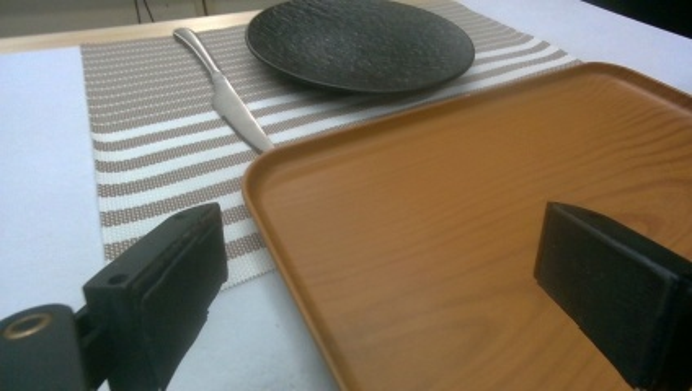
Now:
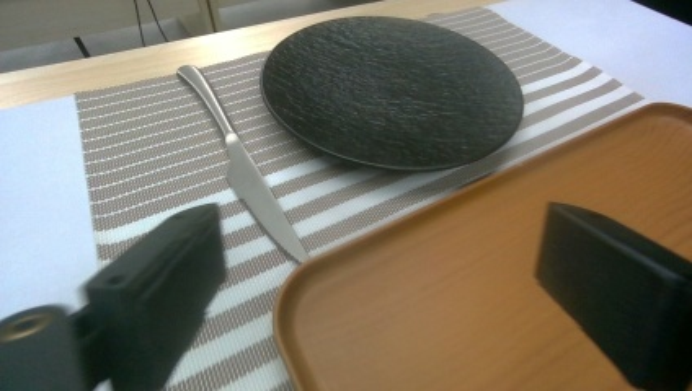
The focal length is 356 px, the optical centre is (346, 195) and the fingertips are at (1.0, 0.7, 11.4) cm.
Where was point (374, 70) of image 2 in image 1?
[345, 31]
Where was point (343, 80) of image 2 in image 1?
[318, 38]
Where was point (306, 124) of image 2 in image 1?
[284, 64]
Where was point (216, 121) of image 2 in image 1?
[205, 66]
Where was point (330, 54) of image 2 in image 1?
[309, 22]
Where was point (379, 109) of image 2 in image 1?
[348, 53]
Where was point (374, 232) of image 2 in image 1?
[334, 133]
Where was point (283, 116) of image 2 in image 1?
[264, 56]
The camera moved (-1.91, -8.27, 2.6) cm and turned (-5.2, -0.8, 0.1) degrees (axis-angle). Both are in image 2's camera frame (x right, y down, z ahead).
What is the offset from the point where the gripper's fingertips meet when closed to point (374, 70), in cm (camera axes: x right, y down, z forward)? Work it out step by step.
Same point in image 1: (345, 31)
Lens distortion: small
Corrected for the turn = (345, 31) rotated by (5.2, 0.8, -0.1) degrees = (350, -10)
Parallax in y = -10 - 70 = -80 px
Pixels from centre = -10 - 195 = -205 px
Depth = (focal length * move down - pixels from centre * move ahead) / parallax = (356 * (-8.27) - (-205) * 2.6) / (-80) = (-2944.12 - (-533)) / (-80) = -2411.12 / (-80) = 30.1 cm
Right of the camera = (x - centre x) * depth / focal length = (374 - 346) * 30.1 / 356 = 2.4 cm
Down from the camera = (y - centre y) * depth / focal length = (70 - 195) * 30.1 / 356 = -10.6 cm
From the fingertips = (right, down, depth) - fingertips = (2.4, -10.6, 30.1) - (1.0, 0.7, 11.4) = (1.4, -11.3, 18.7) cm
Between the fingers? no
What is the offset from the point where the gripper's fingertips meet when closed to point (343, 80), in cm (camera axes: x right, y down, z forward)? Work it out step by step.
Same point in image 1: (318, 38)
Lens distortion: small
Corrected for the turn = (318, 38) rotated by (5.2, 0.8, -0.1) degrees = (322, -2)
Parallax in y = -2 - 80 = -82 px
Pixels from centre = -2 - 195 = -197 px
Depth = (focal length * move down - pixels from centre * move ahead) / parallax = (356 * (-8.27) - (-197) * 2.6) / (-82) = (-2944.12 - (-512.2)) / (-82) = -2431.92 / (-82) = 29.7 cm
Right of the camera = (x - centre x) * depth / focal length = (343 - 346) * 29.7 / 356 = -0.3 cm
Down from the camera = (y - centre y) * depth / focal length = (80 - 195) * 29.7 / 356 = -9.6 cm
From the fingertips = (right, down, depth) - fingertips = (-0.3, -9.6, 29.7) - (1.0, 0.7, 11.4) = (-1.3, -10.3, 18.3) cm
Between the fingers? no
